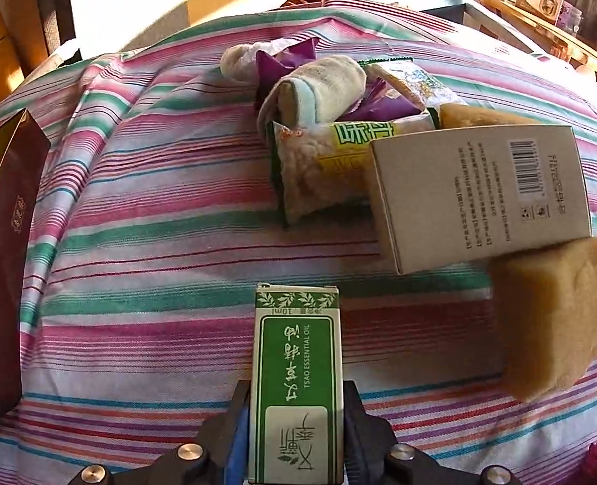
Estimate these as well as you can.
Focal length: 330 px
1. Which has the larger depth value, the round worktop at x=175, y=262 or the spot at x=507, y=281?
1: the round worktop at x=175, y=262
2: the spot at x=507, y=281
1
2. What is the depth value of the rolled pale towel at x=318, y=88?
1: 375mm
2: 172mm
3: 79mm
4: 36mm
2
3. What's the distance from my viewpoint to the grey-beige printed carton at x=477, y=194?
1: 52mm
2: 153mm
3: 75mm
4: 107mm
4
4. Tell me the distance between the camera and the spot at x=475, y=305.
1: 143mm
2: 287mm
1
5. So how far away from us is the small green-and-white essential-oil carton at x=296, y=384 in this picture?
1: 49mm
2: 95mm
2
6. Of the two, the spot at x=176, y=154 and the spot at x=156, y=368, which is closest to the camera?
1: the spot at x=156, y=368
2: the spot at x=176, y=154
1
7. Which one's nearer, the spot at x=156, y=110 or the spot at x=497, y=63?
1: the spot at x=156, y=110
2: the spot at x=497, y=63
1
